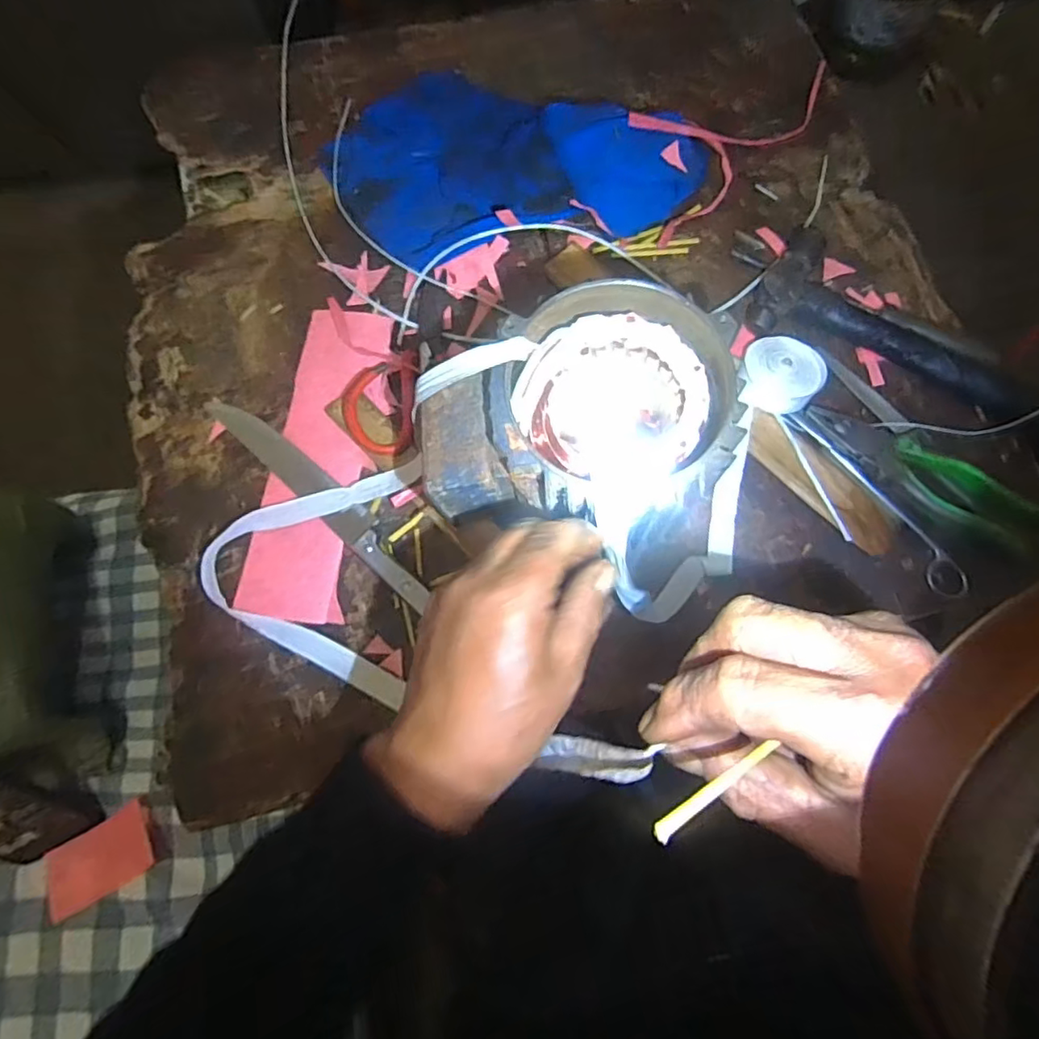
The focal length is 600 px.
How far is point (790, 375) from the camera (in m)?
0.499
